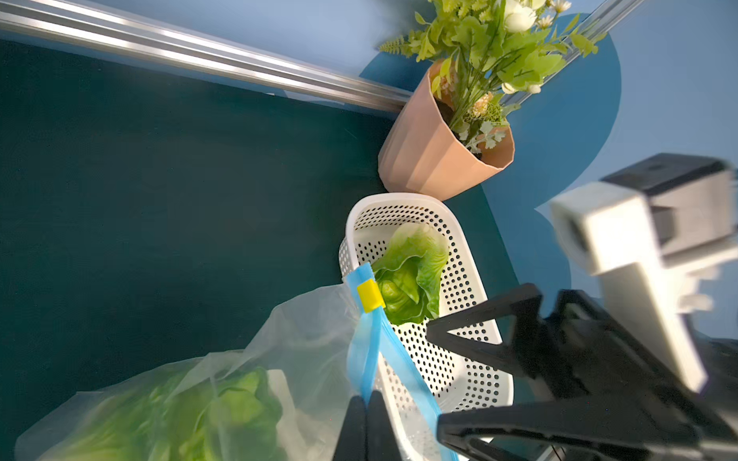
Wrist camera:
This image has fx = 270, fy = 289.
[INFO] the point at (279, 291) behind the point at (663, 215) (depth) (centimeters): 25.1
